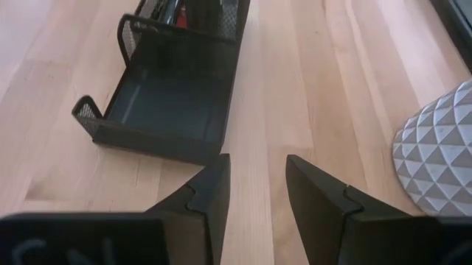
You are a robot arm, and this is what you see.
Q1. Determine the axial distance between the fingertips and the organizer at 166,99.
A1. 0.126 m along the approach axis.

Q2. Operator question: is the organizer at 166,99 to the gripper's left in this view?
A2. yes

